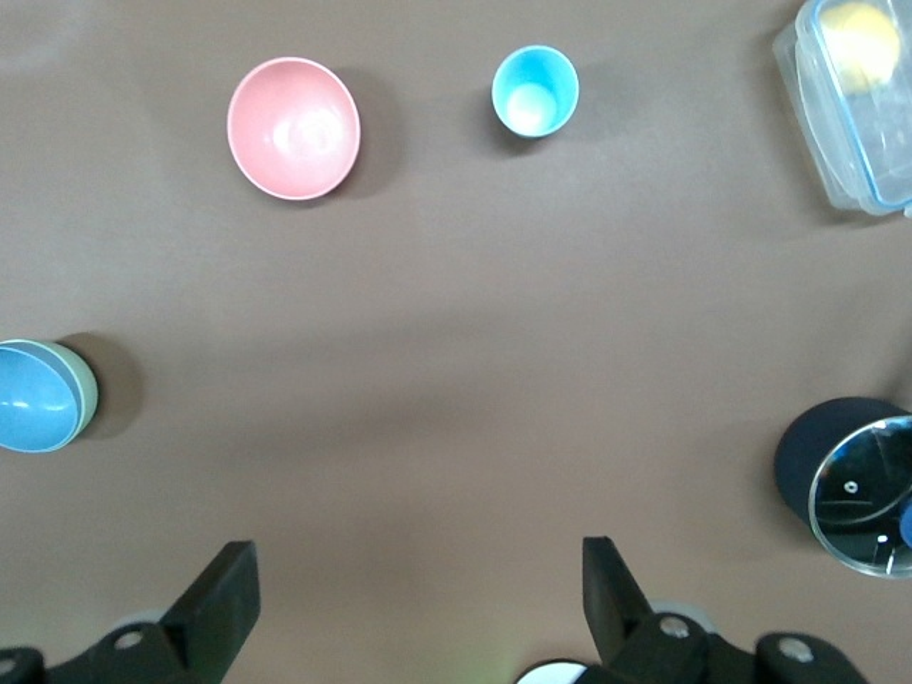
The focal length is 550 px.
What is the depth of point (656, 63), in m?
0.551
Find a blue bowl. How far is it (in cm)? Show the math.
Pixel: (536, 84)
Edge pixels: (535, 46), (535, 137)
Size in the image = 137 - 46 = 91 px
Real size ≈ 8.6 cm
Distance from the camera = focal length * real size / size in the image = 550 * 8.6 / 91 = 52.0 cm
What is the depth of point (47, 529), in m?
0.730
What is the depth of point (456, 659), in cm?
71.4
